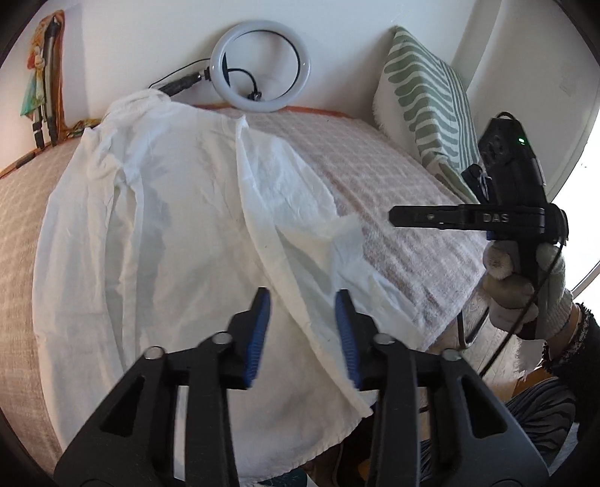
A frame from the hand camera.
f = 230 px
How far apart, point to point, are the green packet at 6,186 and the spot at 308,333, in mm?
can't see any green packet
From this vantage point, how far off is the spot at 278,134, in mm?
402
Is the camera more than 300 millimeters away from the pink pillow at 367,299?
not found
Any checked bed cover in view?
yes
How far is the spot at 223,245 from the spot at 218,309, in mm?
61
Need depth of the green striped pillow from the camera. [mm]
534
